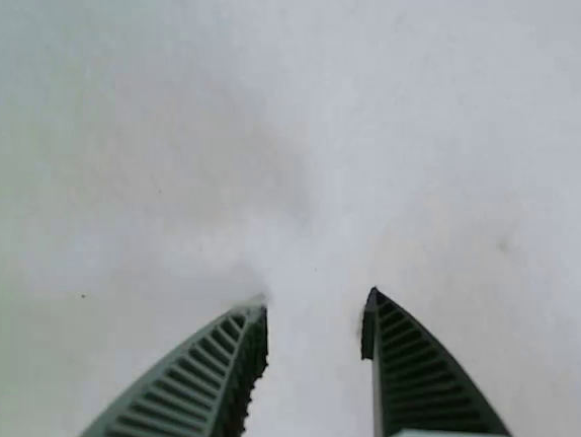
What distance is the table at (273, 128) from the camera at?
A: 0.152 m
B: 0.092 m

A

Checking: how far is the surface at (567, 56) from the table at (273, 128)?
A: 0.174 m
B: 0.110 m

B

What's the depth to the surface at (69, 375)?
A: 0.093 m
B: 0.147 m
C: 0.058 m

B

